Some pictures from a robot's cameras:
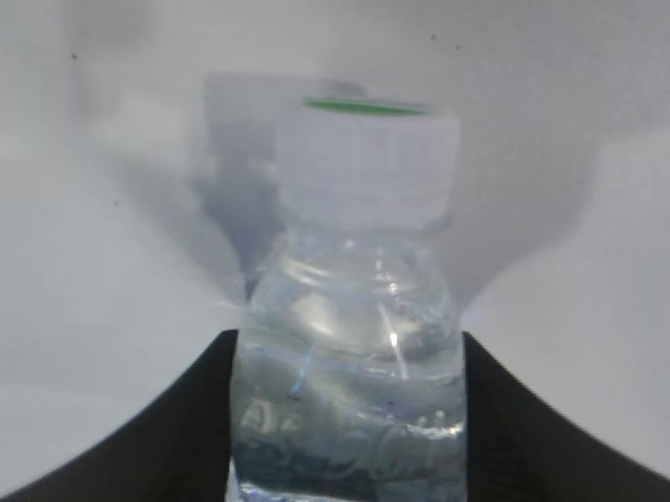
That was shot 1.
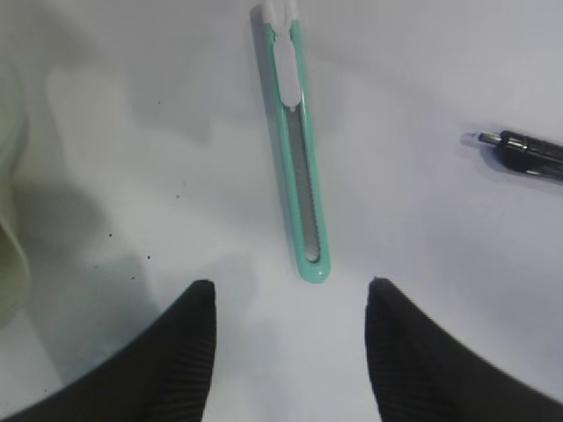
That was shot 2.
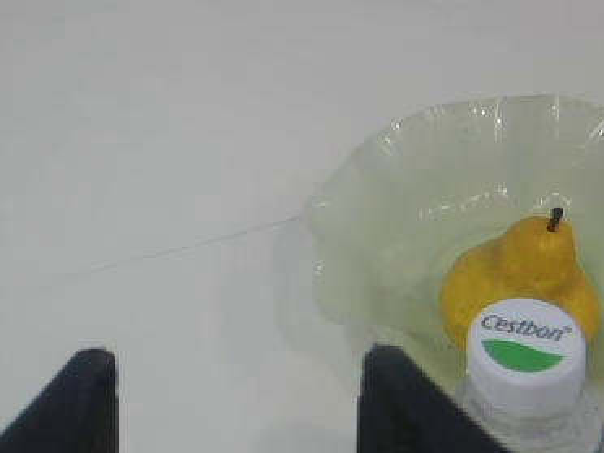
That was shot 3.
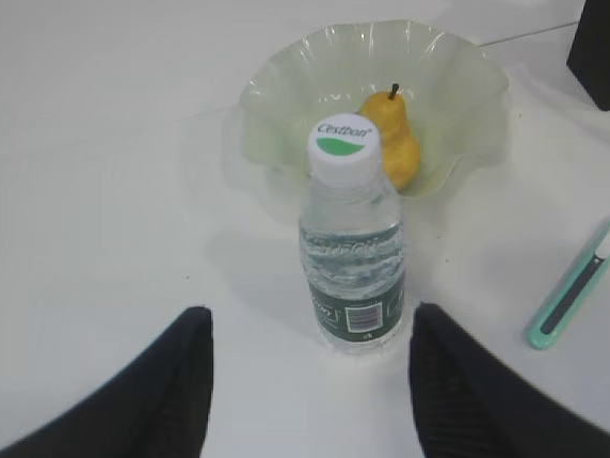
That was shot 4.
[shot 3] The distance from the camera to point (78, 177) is 62.3 centimetres.
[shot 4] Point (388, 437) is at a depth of 32.4 centimetres.
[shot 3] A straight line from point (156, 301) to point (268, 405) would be 11.4 centimetres long.
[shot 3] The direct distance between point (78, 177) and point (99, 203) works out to 4.3 centimetres.
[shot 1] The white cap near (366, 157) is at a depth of 12.0 centimetres.
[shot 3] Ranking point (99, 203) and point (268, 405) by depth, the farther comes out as point (99, 203).
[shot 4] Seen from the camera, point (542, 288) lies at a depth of 36.7 centimetres.
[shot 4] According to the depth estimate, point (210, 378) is 11.6 centimetres from the camera.
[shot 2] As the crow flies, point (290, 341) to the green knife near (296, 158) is 8.9 centimetres.
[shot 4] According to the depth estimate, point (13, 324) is 40.7 centimetres from the camera.
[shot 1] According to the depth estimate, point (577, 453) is 7.2 centimetres from the camera.
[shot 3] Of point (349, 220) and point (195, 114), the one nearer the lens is point (349, 220).
